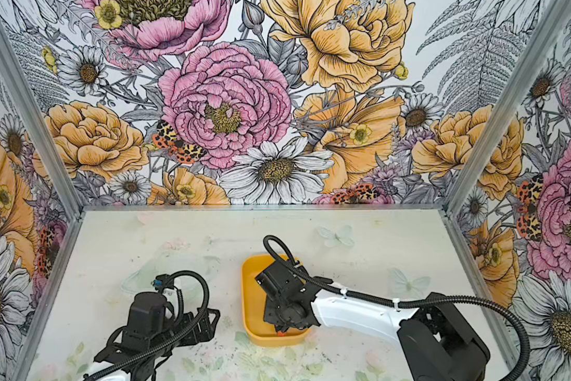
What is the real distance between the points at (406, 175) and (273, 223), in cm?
43.2
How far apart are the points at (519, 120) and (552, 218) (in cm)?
27.0
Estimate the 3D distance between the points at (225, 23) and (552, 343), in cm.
101.4
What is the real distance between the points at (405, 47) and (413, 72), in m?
0.07
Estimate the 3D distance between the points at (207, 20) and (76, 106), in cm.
40.6
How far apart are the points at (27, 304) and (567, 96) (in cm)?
134.0
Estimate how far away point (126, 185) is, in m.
1.21
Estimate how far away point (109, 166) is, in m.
1.16
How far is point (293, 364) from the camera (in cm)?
91.9
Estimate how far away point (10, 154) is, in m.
0.94
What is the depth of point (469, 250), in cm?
119.5
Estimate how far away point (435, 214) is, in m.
1.24
